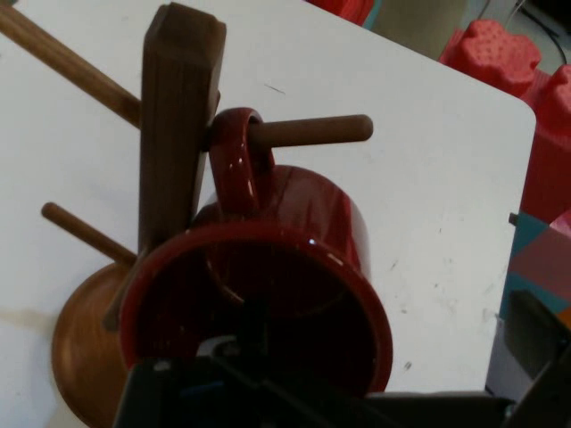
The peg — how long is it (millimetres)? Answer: It comes to about 43 millimeters.
